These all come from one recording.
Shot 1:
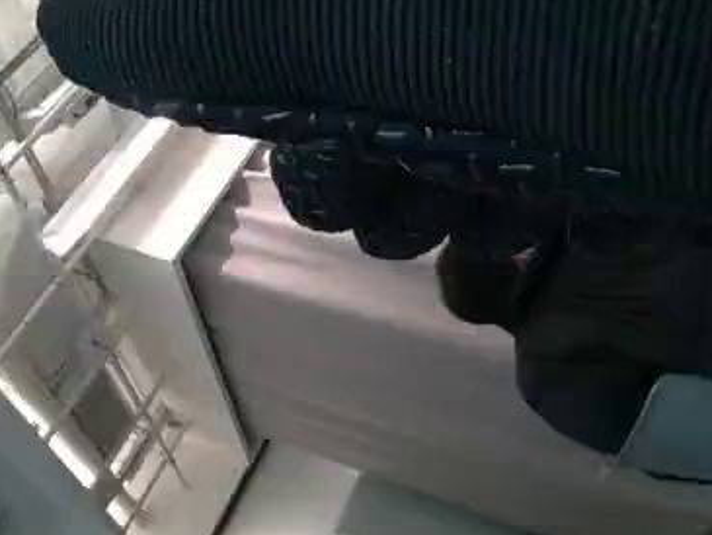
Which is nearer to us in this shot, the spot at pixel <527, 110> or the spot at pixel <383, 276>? spot at pixel <527, 110>
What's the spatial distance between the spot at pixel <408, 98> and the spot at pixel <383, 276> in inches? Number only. 84.8
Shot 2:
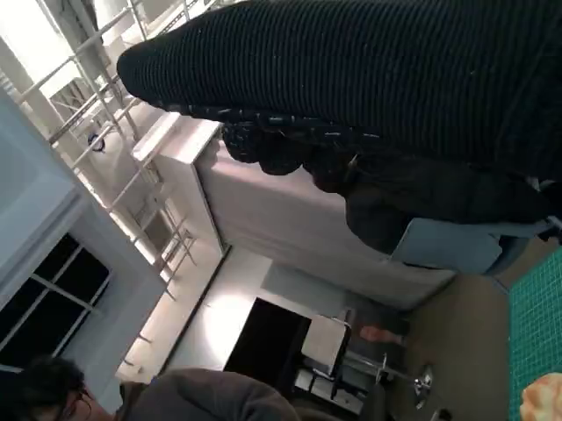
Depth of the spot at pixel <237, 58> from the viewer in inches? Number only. 2.5
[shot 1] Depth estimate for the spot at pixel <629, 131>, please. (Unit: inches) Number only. 2.4
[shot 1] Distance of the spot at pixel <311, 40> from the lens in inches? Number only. 2.8
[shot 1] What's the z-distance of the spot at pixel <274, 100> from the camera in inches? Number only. 3.0
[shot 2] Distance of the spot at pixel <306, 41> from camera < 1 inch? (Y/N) N
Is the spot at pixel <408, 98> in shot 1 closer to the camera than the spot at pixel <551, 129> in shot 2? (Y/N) N
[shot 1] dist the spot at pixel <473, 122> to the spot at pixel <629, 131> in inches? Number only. 0.5
